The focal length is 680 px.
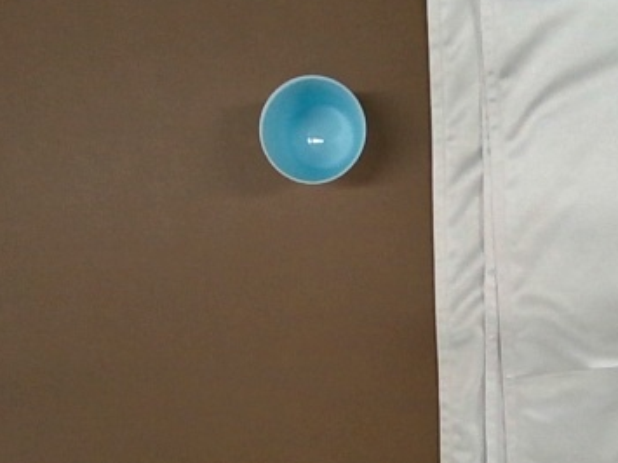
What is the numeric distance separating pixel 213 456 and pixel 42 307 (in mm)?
197

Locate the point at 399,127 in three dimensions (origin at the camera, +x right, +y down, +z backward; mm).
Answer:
(76, -86, -565)

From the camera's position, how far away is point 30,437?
0.615 metres

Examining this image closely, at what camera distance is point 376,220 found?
0.572 m

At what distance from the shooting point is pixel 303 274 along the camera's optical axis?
58.2cm

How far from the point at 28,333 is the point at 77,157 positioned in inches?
6.25

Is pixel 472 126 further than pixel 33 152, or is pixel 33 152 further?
pixel 33 152

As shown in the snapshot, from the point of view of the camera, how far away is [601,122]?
21.46 inches

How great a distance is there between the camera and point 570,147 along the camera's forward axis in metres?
0.549

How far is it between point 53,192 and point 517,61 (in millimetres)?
404

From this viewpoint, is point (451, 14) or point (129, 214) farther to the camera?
point (129, 214)

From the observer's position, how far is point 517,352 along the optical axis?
56.4 cm

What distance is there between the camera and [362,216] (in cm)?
57.3

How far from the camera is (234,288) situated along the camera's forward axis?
23.16 inches

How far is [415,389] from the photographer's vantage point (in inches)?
22.73

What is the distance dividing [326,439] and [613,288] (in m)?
0.283

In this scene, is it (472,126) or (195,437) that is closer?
(472,126)

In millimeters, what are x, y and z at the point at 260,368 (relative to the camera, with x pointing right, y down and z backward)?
(-42, 119, -590)

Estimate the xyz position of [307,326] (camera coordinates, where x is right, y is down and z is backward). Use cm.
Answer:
(-0.1, 8.2, -58.4)

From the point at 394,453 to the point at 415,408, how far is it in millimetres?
45

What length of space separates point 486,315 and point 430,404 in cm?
9.2
